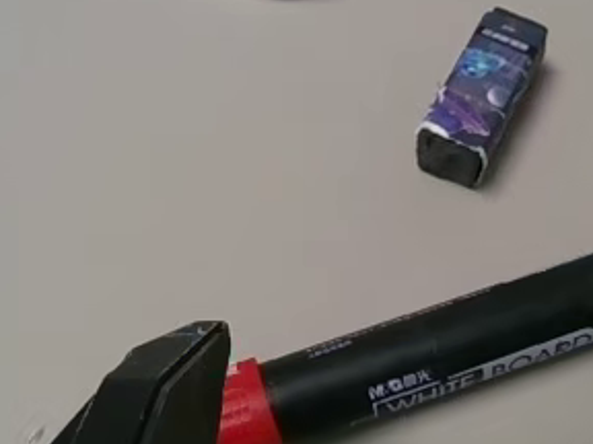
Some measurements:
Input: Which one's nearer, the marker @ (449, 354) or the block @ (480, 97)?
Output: Looks like the marker.
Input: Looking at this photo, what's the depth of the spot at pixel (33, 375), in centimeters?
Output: About 17.5 cm from the camera.
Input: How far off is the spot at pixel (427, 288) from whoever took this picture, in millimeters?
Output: Its depth is about 178 mm.
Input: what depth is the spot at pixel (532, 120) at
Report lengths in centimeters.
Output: 19.6 cm, roughly.
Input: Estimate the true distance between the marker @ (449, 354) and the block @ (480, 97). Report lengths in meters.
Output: Roughly 0.064 m.
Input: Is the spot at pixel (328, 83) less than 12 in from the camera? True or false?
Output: true
